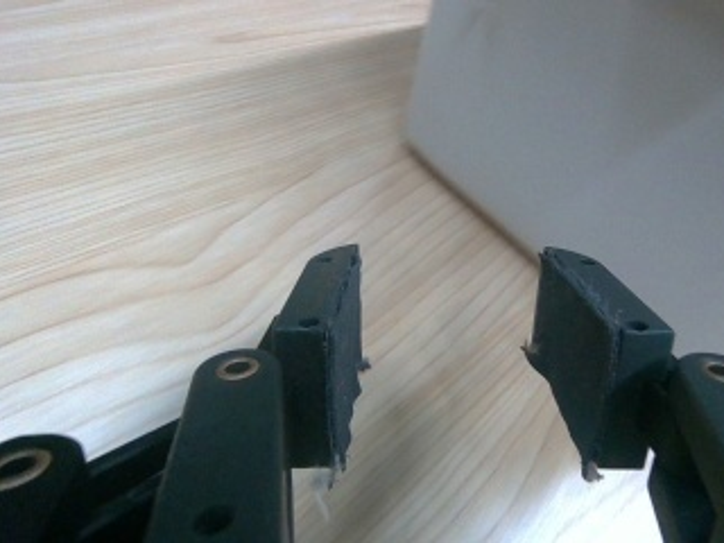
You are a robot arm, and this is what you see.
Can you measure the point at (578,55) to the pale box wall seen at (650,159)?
Taking depth into account, the point at (578,55) and the pale box wall seen at (650,159) are 3.4 centimetres apart.

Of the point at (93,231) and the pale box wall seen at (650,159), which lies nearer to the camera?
Checking the point at (93,231) against the pale box wall seen at (650,159), the one with less depth is the pale box wall seen at (650,159).

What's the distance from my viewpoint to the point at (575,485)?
The camera sees the point at (575,485) at a depth of 12.8 centimetres.

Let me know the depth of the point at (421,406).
The camera sees the point at (421,406) at a depth of 13.6 centimetres.

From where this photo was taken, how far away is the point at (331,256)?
Relative to the camera, the point at (331,256) sits at a depth of 10.3 centimetres.

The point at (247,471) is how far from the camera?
From where the picture was taken, the point at (247,471) is about 5.4 centimetres away.

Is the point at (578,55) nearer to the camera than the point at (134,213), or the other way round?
Checking the point at (134,213) against the point at (578,55), the one with less depth is the point at (578,55).

